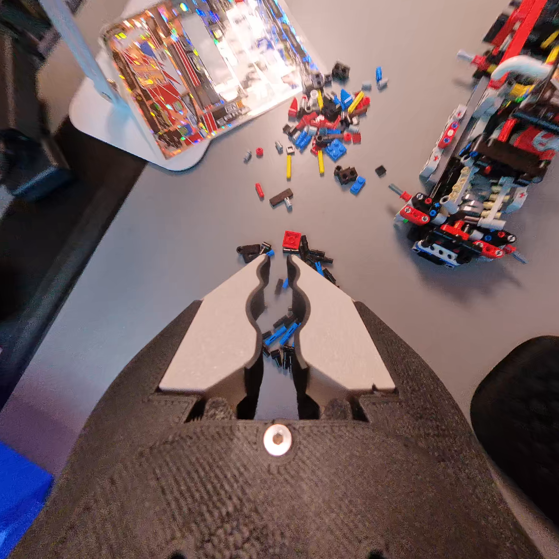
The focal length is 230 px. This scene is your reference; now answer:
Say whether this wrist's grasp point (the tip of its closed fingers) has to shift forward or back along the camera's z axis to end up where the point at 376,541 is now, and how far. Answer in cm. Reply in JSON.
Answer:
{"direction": "back", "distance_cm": 11.5}

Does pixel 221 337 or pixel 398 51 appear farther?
pixel 398 51

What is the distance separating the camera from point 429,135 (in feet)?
0.78

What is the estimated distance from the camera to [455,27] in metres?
0.25

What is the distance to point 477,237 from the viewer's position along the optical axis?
19.6 cm

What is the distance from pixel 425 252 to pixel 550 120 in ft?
0.38

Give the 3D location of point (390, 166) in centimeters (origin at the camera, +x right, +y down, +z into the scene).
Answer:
(11.2, -11.3, 23.6)

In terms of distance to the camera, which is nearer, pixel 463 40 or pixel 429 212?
pixel 429 212

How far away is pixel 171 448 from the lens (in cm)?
4.9

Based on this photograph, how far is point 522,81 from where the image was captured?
20.7cm

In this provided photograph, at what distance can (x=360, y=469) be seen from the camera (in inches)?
1.81

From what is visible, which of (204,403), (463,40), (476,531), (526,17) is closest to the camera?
(476,531)

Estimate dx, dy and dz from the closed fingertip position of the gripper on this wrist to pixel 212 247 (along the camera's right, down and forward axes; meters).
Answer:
(-0.068, -0.018, 0.088)

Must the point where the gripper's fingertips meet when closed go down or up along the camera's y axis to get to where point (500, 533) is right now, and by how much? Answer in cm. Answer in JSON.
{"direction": "down", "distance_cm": 5.9}

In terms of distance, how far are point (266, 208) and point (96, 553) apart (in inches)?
9.26

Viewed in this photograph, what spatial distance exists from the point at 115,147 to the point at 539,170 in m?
0.39

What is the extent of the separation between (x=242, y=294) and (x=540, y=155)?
25.2 cm

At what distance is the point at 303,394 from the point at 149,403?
182 millimetres

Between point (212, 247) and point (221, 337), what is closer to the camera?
point (221, 337)

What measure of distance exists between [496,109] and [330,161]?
15.2 centimetres

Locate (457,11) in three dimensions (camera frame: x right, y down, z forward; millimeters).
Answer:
(188, -282, 247)

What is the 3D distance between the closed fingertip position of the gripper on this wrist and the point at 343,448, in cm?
11.6

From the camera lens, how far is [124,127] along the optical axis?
10.07 inches

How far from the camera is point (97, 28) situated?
0.28m

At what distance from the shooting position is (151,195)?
0.25 m

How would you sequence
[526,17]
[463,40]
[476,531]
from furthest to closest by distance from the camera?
[463,40] → [526,17] → [476,531]

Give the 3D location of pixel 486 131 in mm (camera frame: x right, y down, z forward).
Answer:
(204, -145, 231)
